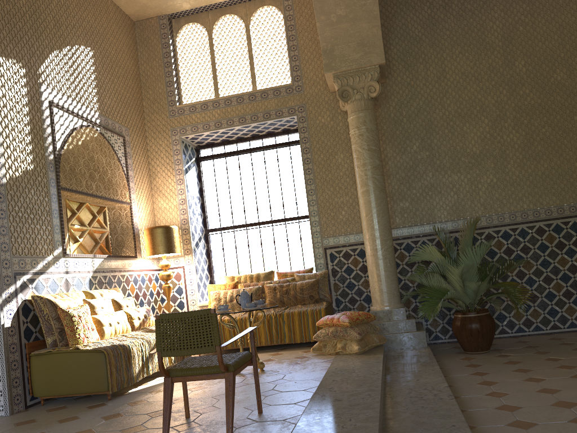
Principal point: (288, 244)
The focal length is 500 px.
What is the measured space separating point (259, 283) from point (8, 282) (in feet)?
16.5

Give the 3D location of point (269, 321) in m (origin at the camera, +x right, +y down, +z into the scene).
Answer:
(-0.38, 1.52, 9.79)

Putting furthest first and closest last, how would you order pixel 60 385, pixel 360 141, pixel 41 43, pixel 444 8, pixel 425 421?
pixel 444 8 > pixel 360 141 > pixel 41 43 > pixel 60 385 > pixel 425 421

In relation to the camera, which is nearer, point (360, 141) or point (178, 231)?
point (360, 141)

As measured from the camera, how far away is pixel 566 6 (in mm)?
10199

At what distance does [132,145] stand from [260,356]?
556 cm

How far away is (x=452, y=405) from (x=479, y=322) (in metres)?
3.73

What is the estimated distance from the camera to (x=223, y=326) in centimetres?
999

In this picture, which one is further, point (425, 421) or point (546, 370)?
point (546, 370)

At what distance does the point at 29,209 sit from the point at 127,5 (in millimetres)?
6183

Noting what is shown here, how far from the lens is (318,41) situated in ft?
36.7

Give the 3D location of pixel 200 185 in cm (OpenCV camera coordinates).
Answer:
(-222, -150, 1263)

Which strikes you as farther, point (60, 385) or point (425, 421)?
point (60, 385)

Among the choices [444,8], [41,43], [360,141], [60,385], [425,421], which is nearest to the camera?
[425,421]

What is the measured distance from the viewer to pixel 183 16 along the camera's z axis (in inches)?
478

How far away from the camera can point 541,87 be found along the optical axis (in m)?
10.2

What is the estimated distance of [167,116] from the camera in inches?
467

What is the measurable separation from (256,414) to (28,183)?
17.0 feet

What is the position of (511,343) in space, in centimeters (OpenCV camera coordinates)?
(429, 190, 961)

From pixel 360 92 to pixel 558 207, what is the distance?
4.62 m

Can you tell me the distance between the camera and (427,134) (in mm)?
10657

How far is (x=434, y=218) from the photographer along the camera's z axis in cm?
1055

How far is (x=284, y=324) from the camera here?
9.73 meters
